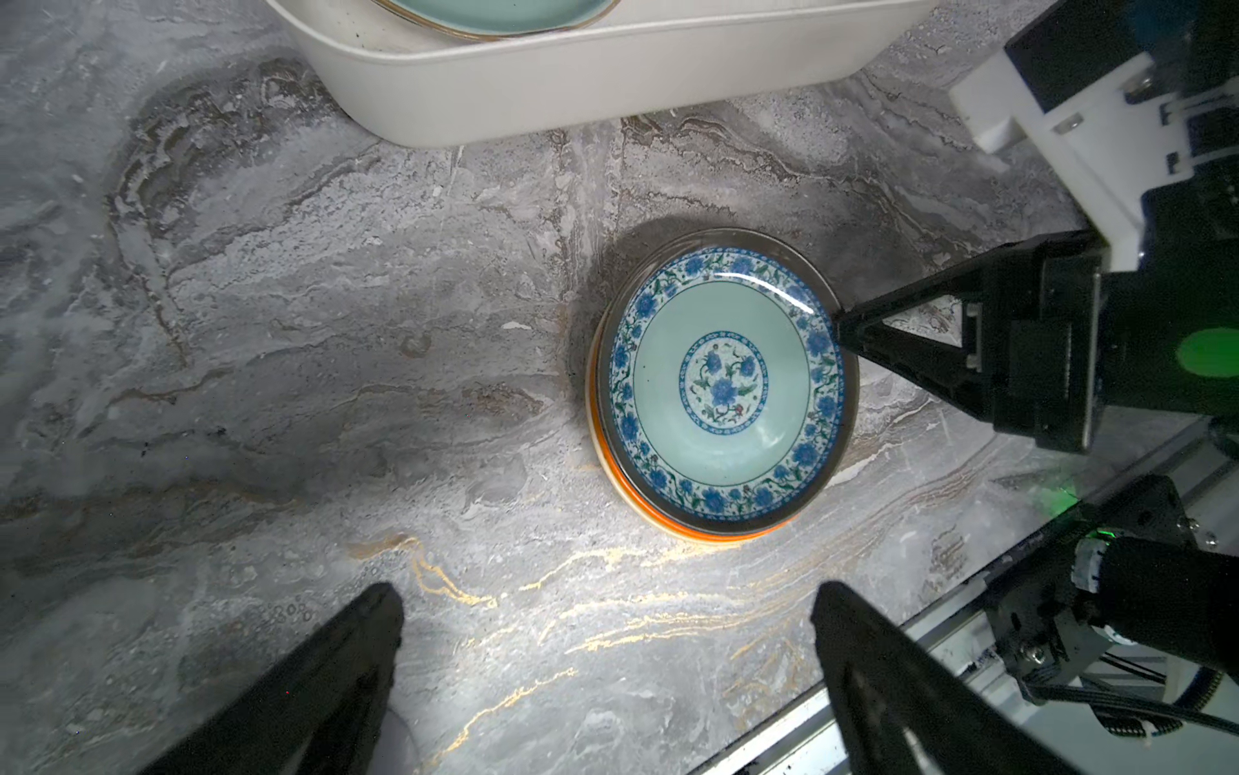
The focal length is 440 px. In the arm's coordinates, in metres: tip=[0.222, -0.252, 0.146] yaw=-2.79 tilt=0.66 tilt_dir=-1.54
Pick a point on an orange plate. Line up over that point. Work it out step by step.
Orange plate: at (695, 535)
Going straight down, the gripper lands at: (543, 511)
Error right in the picture: about 0.077 m
Error up in the picture: about -0.011 m
Picture right, in the arm's axes = (cos(yaw), sin(yaw)) = (cos(-2.79), sin(-2.79)) = (-0.939, -0.344)
Picture up, in the arm's axes = (-sin(yaw), cos(yaw)) = (0.344, -0.939)
Move = error right * picture right + error up * picture up = 0.077 * (-0.939, -0.344) + (-0.011) * (0.344, -0.939) = (-0.076, -0.016) m
Target = tip + move = (0.222, -0.252) + (-0.076, -0.016) = (0.146, -0.268) m
Length of the move = sqrt((-0.076)^2 + (-0.016)^2) = 0.078 m
Already lined up (within 0.02 m)? 0.078 >= 0.02, so no
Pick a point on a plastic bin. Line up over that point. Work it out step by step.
Plastic bin: at (604, 81)
Going straight down, the gripper lands at: (543, 511)
Error right in the picture: about 0.021 m
Error up in the picture: about 0.195 m
Picture right, in the arm's axes = (cos(yaw), sin(yaw)) = (cos(-2.79), sin(-2.79)) = (-0.939, -0.344)
Picture up, in the arm's axes = (-sin(yaw), cos(yaw)) = (0.344, -0.939)
Move = error right * picture right + error up * picture up = 0.021 * (-0.939, -0.344) + 0.195 * (0.344, -0.939) = (0.047, -0.190) m
Target = tip + move = (0.222, -0.252) + (0.047, -0.190) = (0.269, -0.442) m
Length of the move = sqrt(0.047^2 + (-0.190)^2) = 0.196 m
Already lined up (within 0.02 m)? 0.196 >= 0.02, so no
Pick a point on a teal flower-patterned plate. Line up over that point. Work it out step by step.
Teal flower-patterned plate: at (719, 385)
Going straight down, the gripper lands at: (543, 511)
Error right in the picture: about 0.097 m
Error up in the picture: about 0.062 m
Picture right, in the arm's axes = (cos(yaw), sin(yaw)) = (cos(-2.79), sin(-2.79)) = (-0.939, -0.344)
Picture up, in the arm's axes = (-sin(yaw), cos(yaw)) = (0.344, -0.939)
Move = error right * picture right + error up * picture up = 0.097 * (-0.939, -0.344) + 0.062 * (0.344, -0.939) = (-0.070, -0.092) m
Target = tip + move = (0.222, -0.252) + (-0.070, -0.092) = (0.152, -0.344) m
Length of the move = sqrt((-0.070)^2 + (-0.092)^2) = 0.116 m
Already lined up (within 0.02 m)? 0.116 >= 0.02, so no
